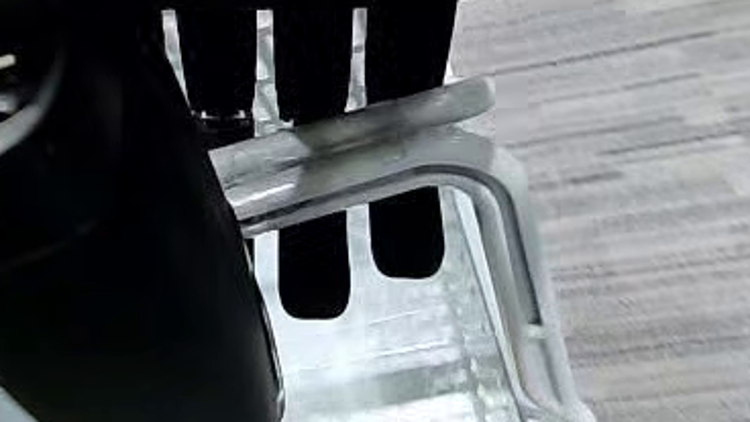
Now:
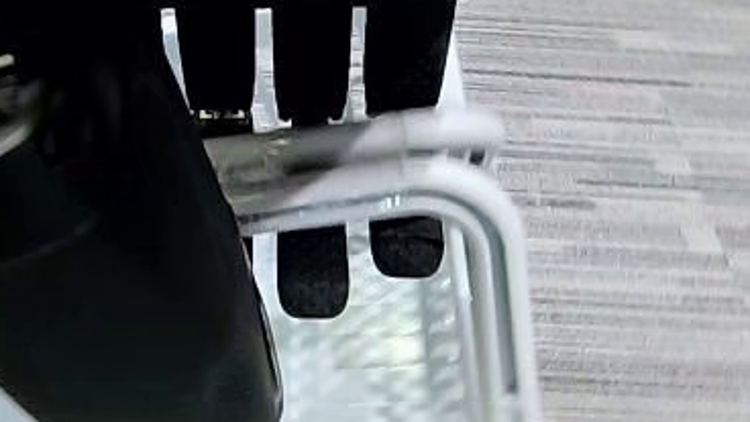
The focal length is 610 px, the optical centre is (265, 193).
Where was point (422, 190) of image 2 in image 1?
moved
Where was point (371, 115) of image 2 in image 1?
on the gripper
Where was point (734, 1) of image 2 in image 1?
out of view
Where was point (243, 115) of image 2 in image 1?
on the gripper
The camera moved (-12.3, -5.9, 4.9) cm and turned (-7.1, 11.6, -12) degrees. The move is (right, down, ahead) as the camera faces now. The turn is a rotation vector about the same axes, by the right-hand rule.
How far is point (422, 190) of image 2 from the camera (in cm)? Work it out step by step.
Same point in image 1: it moved, so can't triangulate
Depth by eye ≈ 10.4 cm
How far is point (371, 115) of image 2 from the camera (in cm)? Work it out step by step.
Same point in image 1: it moves with the camera, so can't triangulate
Depth by eye ≈ 11.2 cm
